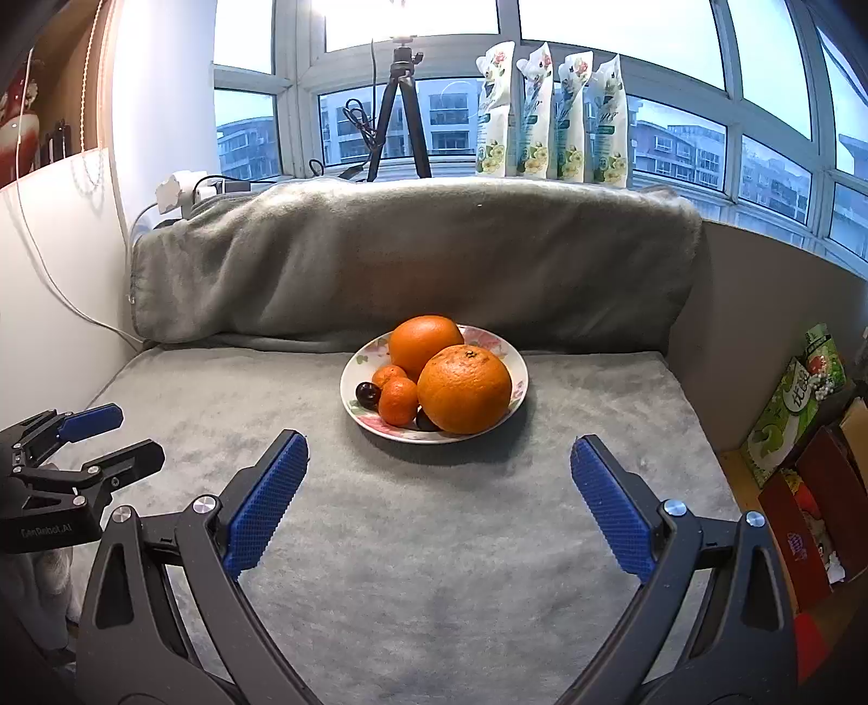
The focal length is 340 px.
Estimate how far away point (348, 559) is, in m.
0.190
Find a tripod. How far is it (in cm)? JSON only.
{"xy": [402, 67], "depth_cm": 32.9}
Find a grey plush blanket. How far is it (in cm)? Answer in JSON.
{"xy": [459, 574], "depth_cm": 18.0}
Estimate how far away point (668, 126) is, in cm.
79.8
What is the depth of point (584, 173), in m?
0.423
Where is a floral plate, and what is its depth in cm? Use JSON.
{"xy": [372, 356], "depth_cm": 36.2}
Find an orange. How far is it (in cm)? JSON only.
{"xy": [465, 388], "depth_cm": 23.8}
